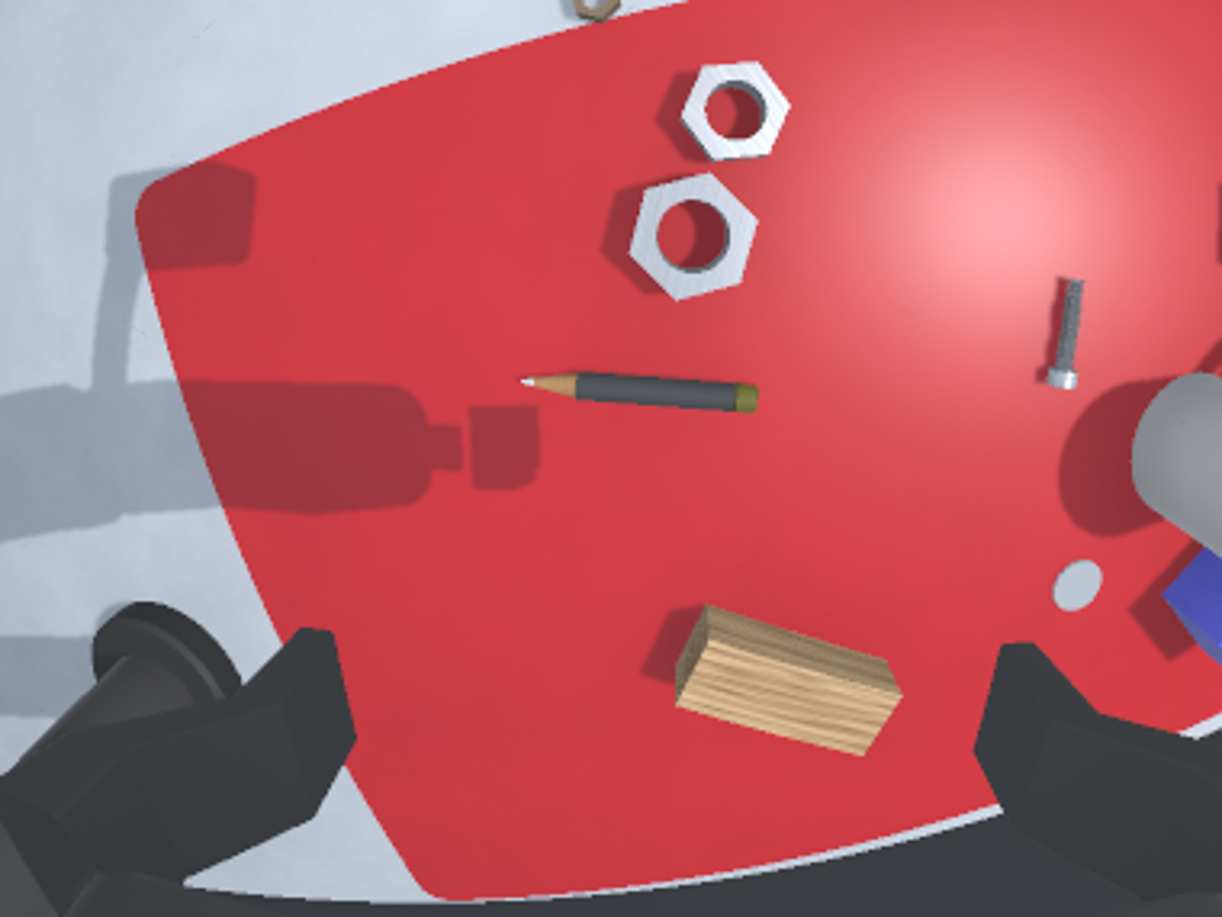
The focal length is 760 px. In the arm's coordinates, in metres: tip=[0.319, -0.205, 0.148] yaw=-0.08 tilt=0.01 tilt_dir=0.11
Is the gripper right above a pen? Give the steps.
Pen: at (651, 390)
Spot straight below the gripper: (665, 407)
Error right in the image ~ -0.006 m
Error up in the image ~ 0.009 m
Image right, in the arm's axes = (cos(yaw), sin(yaw)) = (cos(-0.08), sin(-0.08)) = (0.997, -0.080)
Image up, in the arm's axes = (-sin(yaw), cos(yaw)) = (0.080, 0.997)
Move = error right * image right + error up * image up = -0.006 * (0.997, -0.080) + 0.009 * (0.080, 0.997) = (-0.005, 0.009) m
Target = tip + move = (0.319, -0.205) + (-0.005, 0.009) = (0.314, -0.196) m
Distance to move = sqrt((-0.005)**2 + 0.009**2) = 0.010 m
Lined up (within 0.02 m)? 0.010 < 0.02, so yes
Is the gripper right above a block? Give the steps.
Block: at (783, 683)
Spot straight below the gripper: (665, 407)
Error right in the image ~ 0.048 m
Error up in the image ~ -0.105 m
Image right, in the arm's axes = (cos(yaw), sin(yaw)) = (cos(-0.08), sin(-0.08)) = (0.997, -0.080)
Image up, in the arm's axes = (-sin(yaw), cos(yaw)) = (0.080, 0.997)
Move = error right * image right + error up * image up = 0.048 * (0.997, -0.080) + (-0.105) * (0.080, 0.997) = (0.039, -0.109) m
Target = tip + move = (0.319, -0.205) + (0.039, -0.109) = (0.358, -0.314) m
Distance to move = sqrt(0.039**2 + (-0.109)**2) = 0.116 m
Lined up (within 0.02 m)? 0.116 >= 0.02, so no
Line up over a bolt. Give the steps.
Bolt: at (1069, 339)
Spot straight below the gripper: (665, 407)
Error right in the image ~ 0.157 m
Error up in the image ~ 0.032 m
Image right, in the arm's axes = (cos(yaw), sin(yaw)) = (cos(-0.08), sin(-0.08)) = (0.997, -0.080)
Image up, in the arm's axes = (-sin(yaw), cos(yaw)) = (0.080, 0.997)
Move = error right * image right + error up * image up = 0.157 * (0.997, -0.080) + 0.032 * (0.080, 0.997) = (0.159, 0.019) m
Target = tip + move = (0.319, -0.205) + (0.159, 0.019) = (0.478, -0.186) m
Distance to move = sqrt(0.159**2 + 0.019**2) = 0.160 m
Lined up before moving (within 0.02 m)? 0.160 >= 0.02, so no
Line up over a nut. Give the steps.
Nut: at (721, 268)
Spot straight below the gripper: (665, 407)
Error right in the image ~ 0.018 m
Error up in the image ~ 0.054 m
Image right, in the arm's axes = (cos(yaw), sin(yaw)) = (cos(-0.08), sin(-0.08)) = (0.997, -0.080)
Image up, in the arm's axes = (-sin(yaw), cos(yaw)) = (0.080, 0.997)
Move = error right * image right + error up * image up = 0.018 * (0.997, -0.080) + 0.054 * (0.080, 0.997) = (0.022, 0.052) m
Target = tip + move = (0.319, -0.205) + (0.022, 0.052) = (0.341, -0.153) m
Distance to move = sqrt(0.022**2 + 0.052**2) = 0.056 m
Lined up before moving (within 0.02 m)? 0.056 >= 0.02, so no
